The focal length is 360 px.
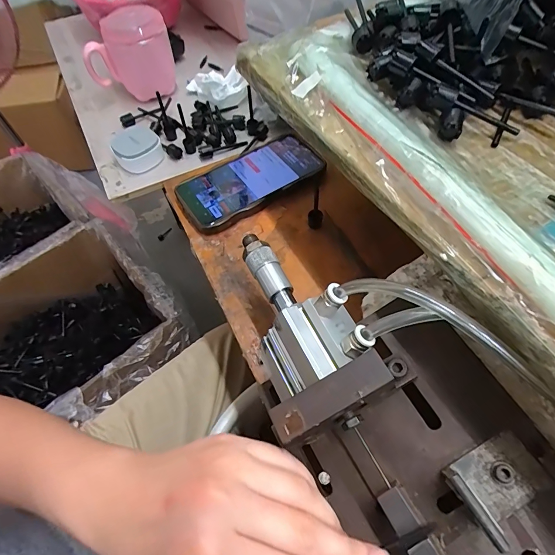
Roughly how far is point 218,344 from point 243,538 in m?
0.348

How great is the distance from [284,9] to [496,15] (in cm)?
22.8

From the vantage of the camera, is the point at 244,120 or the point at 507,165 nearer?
the point at 507,165

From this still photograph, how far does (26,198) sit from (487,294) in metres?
1.047

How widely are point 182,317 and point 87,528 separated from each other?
44.5 centimetres

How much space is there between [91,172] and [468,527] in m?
1.593

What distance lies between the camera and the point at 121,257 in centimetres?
69.5

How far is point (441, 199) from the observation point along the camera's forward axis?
20.5 cm

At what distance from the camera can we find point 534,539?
203mm

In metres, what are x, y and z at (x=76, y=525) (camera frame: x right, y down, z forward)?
(-0.108, 0.133, 0.194)

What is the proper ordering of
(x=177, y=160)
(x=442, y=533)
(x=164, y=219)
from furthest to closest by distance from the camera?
(x=164, y=219), (x=177, y=160), (x=442, y=533)

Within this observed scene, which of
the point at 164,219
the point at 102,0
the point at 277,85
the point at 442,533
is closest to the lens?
the point at 442,533

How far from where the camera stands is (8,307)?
72.2cm

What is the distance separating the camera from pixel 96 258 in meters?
0.803

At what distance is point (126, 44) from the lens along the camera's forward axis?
0.434 m

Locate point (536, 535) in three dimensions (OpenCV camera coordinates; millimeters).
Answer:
(146, 145, 203)

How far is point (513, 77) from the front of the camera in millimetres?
258

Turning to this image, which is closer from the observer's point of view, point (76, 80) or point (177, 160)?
point (177, 160)

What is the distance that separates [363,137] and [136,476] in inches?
9.81

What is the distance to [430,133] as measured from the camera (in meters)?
0.246

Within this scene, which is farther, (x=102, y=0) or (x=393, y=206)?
(x=102, y=0)

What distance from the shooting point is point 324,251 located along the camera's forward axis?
0.373m

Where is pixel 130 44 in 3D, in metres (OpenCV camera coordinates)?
(-0.178, -0.281, 0.436)
